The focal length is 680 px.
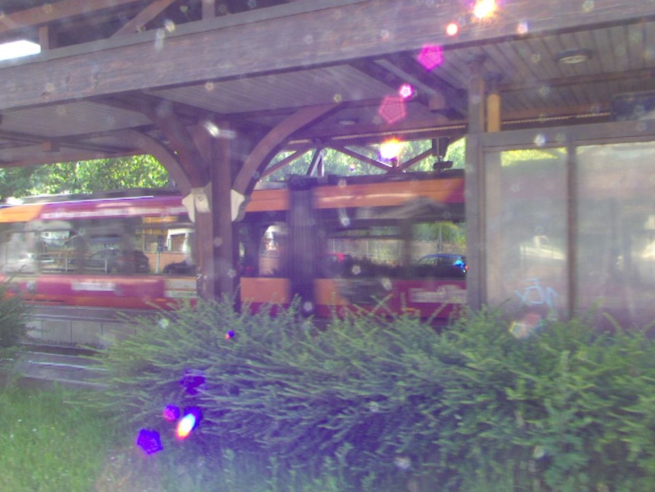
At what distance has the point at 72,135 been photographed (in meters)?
7.93

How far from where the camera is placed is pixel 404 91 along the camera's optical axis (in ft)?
19.0

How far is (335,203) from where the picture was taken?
50.7ft

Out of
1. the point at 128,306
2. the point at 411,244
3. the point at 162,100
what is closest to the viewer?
the point at 162,100

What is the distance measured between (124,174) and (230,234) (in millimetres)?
28618

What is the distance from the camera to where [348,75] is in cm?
536

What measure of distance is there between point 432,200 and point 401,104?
7.90m

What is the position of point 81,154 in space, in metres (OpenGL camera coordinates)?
(-3.66, 1.31, -9.88)

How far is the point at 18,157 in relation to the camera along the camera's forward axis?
10040 millimetres

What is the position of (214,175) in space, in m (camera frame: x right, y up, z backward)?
(-1.22, 0.72, -7.21)

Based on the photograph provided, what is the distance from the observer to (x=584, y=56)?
15.8 ft

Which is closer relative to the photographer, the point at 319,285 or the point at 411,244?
the point at 411,244

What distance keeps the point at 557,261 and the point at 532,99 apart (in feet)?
8.17

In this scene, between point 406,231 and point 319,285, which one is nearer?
point 406,231

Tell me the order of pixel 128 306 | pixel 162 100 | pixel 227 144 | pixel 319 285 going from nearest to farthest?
pixel 162 100 < pixel 227 144 < pixel 319 285 < pixel 128 306

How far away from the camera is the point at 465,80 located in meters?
5.68

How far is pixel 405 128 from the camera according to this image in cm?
785

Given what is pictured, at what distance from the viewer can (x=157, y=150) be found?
762 centimetres

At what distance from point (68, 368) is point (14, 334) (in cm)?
372

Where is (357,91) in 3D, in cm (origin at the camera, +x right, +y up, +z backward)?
(26, 130, -597)

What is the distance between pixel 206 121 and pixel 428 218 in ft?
26.5

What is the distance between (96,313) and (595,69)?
14.1 meters
